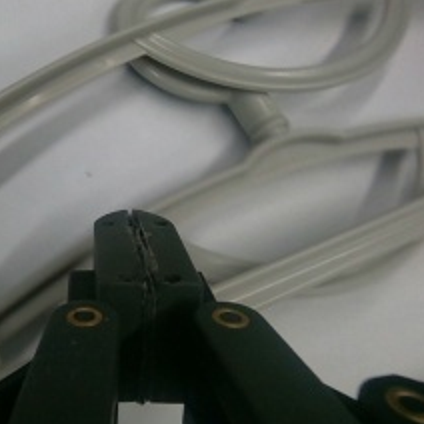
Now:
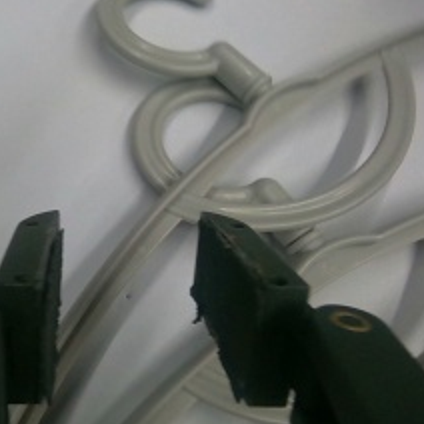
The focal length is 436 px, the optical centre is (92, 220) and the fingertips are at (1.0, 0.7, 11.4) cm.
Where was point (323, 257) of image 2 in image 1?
[287, 144]
